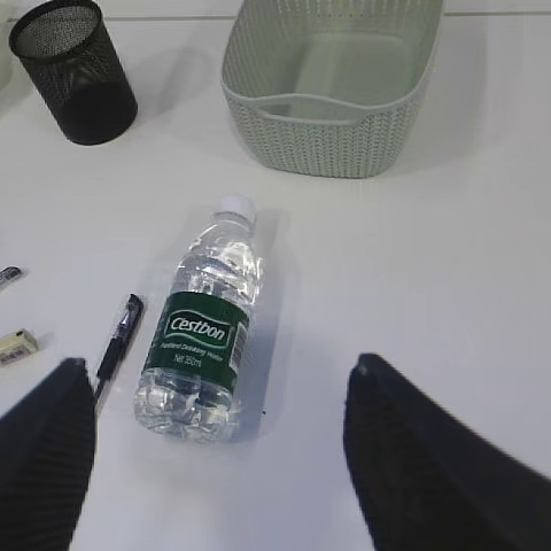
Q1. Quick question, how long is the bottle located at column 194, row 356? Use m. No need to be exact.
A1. 0.16m

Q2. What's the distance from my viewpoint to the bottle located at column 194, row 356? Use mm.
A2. 342mm

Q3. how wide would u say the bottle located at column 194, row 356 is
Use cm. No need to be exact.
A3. 6cm

